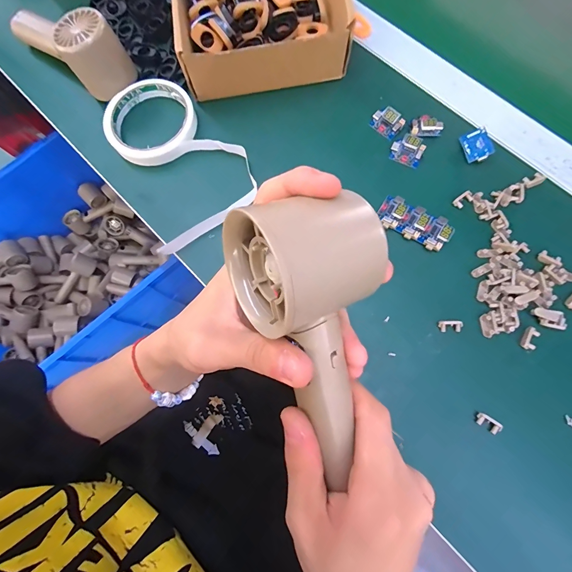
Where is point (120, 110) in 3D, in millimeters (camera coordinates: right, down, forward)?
(-176, -186, 346)

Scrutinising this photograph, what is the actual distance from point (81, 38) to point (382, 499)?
431 millimetres

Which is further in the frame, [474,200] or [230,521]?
[230,521]

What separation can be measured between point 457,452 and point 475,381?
0.059 metres

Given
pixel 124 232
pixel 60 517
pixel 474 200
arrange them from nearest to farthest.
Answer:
1. pixel 60 517
2. pixel 474 200
3. pixel 124 232

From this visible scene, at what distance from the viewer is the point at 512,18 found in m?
1.117

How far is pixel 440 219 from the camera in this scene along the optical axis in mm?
299

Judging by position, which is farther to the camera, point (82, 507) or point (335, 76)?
point (335, 76)

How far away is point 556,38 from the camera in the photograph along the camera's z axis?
1080mm

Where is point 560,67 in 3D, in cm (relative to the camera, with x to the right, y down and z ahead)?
(91.4, -72.5, 110.3)

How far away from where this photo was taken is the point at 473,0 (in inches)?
41.69

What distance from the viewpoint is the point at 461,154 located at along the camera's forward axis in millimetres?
315

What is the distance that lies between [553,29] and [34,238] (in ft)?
5.706

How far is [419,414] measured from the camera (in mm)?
264

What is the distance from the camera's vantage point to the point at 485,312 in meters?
0.279

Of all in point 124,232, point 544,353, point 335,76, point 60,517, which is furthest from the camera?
point 124,232

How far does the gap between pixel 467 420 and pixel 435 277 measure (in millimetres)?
121

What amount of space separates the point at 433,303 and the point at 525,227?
110mm

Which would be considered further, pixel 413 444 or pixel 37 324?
pixel 37 324

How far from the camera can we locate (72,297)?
90.4cm

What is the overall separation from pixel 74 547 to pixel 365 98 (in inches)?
17.92

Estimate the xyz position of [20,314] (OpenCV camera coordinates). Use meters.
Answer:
(-0.685, 0.074, 0.822)

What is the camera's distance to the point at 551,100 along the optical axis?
74.3 cm
